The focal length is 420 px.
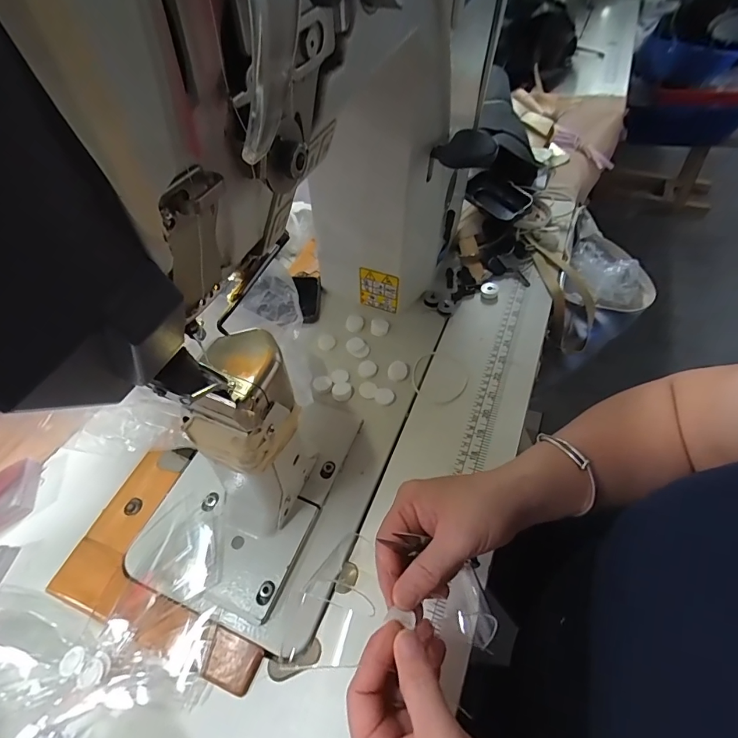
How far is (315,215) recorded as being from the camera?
0.466 metres

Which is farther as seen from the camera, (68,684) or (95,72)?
(68,684)

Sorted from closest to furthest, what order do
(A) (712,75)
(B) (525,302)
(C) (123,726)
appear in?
(C) (123,726)
(B) (525,302)
(A) (712,75)

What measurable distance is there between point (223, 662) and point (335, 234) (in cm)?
41.5

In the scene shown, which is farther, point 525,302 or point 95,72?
point 525,302

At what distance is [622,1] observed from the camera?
3.909ft

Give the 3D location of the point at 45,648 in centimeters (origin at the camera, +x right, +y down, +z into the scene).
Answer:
(-25.9, 22.3, 33.9)

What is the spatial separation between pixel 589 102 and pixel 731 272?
1.098 meters

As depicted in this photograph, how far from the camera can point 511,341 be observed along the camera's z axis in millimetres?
490

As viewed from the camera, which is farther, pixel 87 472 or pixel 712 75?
pixel 712 75

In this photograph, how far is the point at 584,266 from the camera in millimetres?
576

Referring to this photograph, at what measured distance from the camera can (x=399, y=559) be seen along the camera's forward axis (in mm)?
284

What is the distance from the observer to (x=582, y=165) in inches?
27.82

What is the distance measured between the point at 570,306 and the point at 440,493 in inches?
14.11

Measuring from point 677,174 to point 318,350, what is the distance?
77.41 inches

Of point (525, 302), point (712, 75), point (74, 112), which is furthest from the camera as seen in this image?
point (712, 75)

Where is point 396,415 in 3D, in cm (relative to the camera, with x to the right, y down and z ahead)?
(2.9, 4.9, 45.0)

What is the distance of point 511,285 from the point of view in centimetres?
54.7

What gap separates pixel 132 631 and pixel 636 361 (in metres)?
1.643

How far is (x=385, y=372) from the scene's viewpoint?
0.476m

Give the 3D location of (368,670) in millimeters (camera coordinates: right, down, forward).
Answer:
(-1, 180, 253)

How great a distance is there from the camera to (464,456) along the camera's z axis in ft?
1.348

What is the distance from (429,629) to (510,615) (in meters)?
0.350
